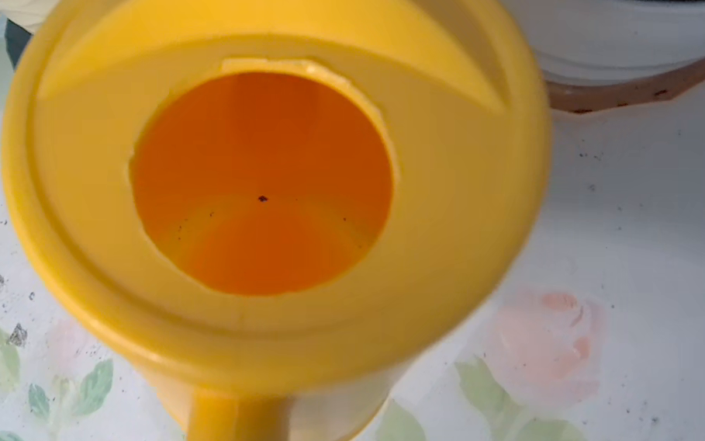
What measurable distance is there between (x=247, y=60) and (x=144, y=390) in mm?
243

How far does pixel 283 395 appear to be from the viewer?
0.070 metres

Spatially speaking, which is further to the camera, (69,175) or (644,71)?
(644,71)

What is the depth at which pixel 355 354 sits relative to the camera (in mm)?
73

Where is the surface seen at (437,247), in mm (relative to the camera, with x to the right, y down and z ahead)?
(11, 3, 82)

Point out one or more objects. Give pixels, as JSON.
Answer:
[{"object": "yellow watering can", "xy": [267, 181]}]

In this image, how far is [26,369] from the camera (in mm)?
290

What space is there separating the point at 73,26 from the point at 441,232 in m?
0.073

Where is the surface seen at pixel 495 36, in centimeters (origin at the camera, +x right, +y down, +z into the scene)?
(2.3, -2.9, 9.6)

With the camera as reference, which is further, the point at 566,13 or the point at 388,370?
the point at 566,13

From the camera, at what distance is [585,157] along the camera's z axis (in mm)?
273

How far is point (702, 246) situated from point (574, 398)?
7.8cm

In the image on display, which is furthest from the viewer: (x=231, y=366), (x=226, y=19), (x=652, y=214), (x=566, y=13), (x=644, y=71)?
(x=652, y=214)

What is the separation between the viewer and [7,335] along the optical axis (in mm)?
295

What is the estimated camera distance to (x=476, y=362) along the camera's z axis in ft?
0.872

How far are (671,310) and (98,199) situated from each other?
0.250 m

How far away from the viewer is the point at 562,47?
191 mm

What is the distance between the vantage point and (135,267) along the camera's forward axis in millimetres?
71
